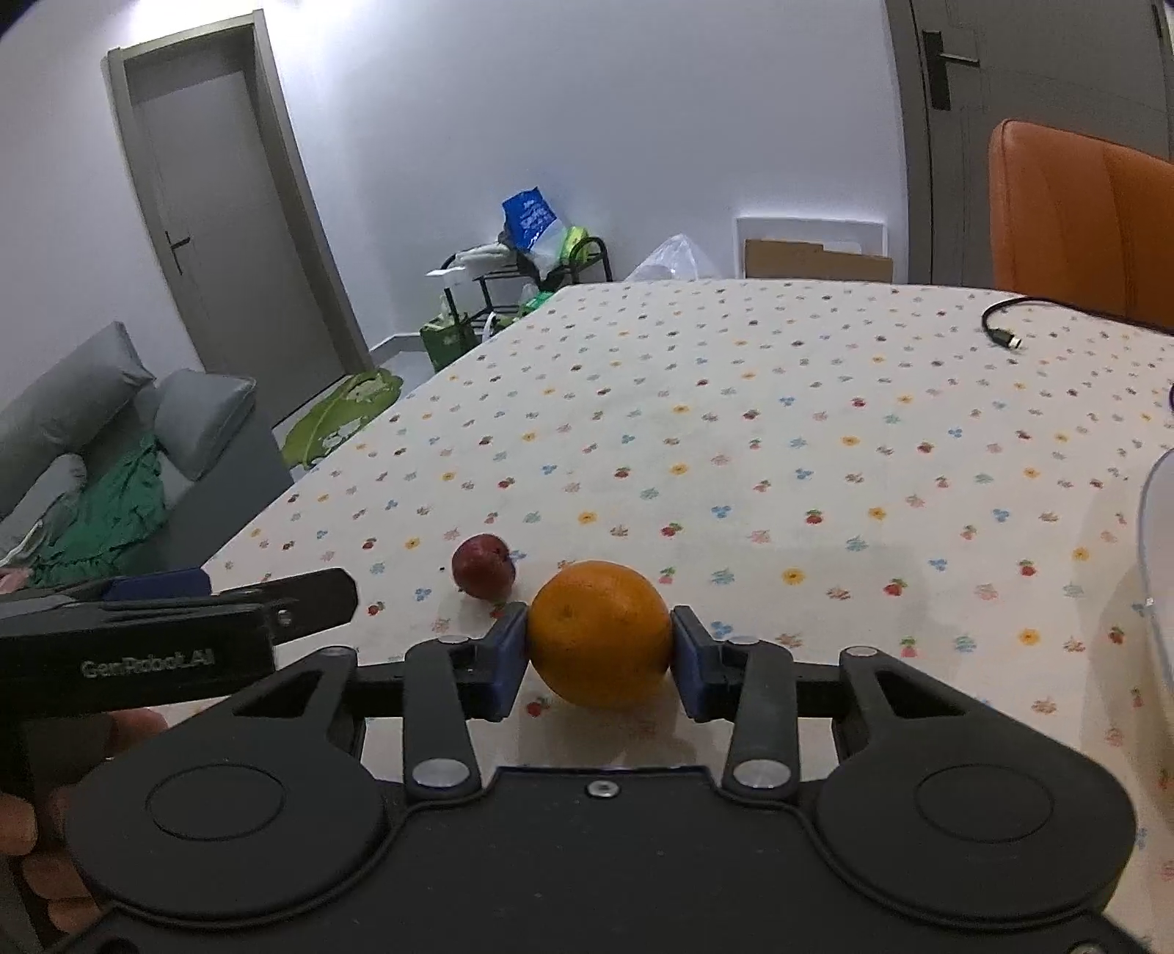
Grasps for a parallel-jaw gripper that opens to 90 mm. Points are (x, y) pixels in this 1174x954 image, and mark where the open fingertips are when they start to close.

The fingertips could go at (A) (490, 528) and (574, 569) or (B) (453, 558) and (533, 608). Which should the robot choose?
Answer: B

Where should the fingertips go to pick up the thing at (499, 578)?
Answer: [[440, 608], [535, 550]]

